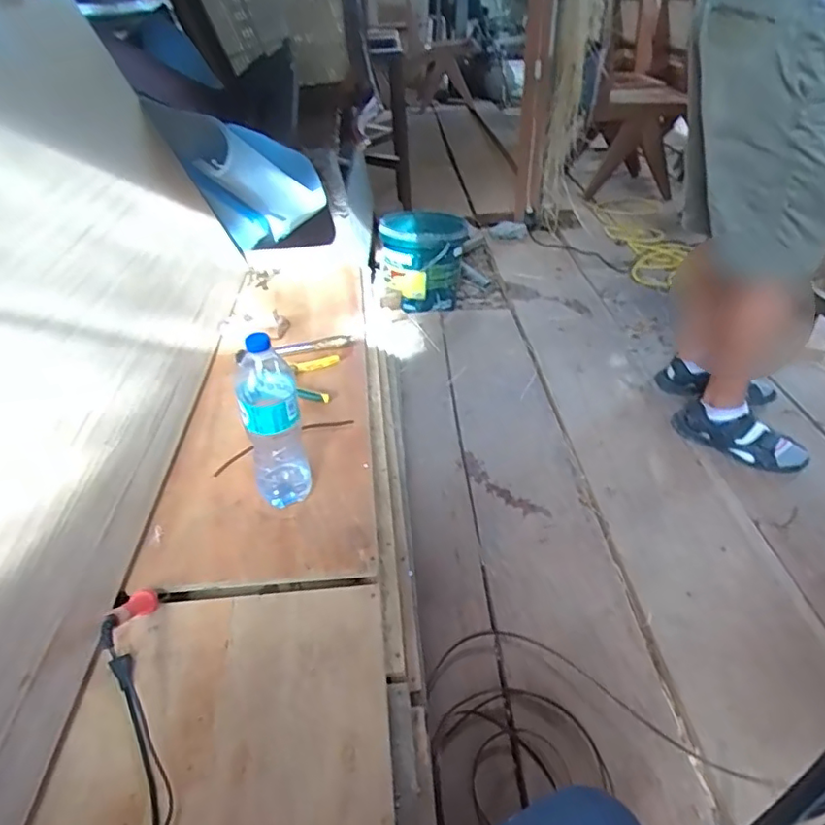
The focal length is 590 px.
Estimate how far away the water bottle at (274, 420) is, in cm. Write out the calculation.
Endpoints: (253, 332), (288, 506)
True size ≈ 24.6 cm
Size in pixels = √((288 - 253)² + (506 - 332)²) = 177 px
Distance from the camera = focal length · true size / size in pixels = 590 · 24.6 / 177 = 82.0 cm
